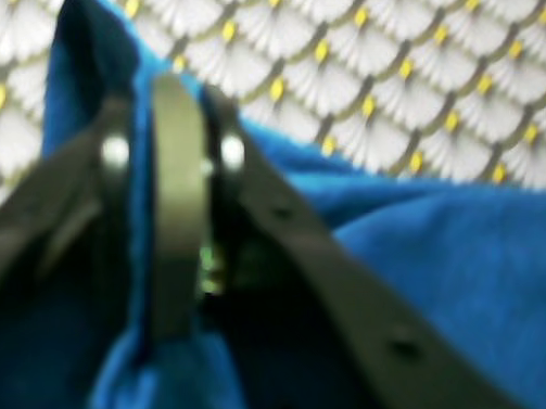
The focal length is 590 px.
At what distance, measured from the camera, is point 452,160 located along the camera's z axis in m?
0.24

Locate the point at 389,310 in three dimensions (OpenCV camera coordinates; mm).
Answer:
(13, 12, 75)

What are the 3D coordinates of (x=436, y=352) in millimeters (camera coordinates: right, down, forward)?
(17, 16, 71)

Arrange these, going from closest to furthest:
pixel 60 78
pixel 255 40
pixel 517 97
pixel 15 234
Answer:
pixel 15 234
pixel 60 78
pixel 255 40
pixel 517 97

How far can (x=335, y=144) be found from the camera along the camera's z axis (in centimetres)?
21.7

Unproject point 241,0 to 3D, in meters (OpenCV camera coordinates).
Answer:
(-0.012, -0.075, 0.213)

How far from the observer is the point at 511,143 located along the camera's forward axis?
0.838 ft

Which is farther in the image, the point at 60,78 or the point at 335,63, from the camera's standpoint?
the point at 335,63

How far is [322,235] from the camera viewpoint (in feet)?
0.28

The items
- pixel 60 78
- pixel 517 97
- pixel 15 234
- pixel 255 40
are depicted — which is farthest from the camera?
pixel 517 97

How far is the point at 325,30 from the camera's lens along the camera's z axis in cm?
22.8

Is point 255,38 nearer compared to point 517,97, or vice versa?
point 255,38

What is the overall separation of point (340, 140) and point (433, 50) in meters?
0.06

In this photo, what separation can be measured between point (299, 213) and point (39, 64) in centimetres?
11.8

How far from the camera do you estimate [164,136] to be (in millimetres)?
97

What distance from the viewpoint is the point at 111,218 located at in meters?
0.09

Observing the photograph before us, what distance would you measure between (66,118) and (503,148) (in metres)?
0.17

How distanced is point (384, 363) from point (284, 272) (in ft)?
0.07

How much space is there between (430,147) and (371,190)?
0.04 m

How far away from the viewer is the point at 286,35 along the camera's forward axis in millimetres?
219

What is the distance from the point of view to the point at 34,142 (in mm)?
164
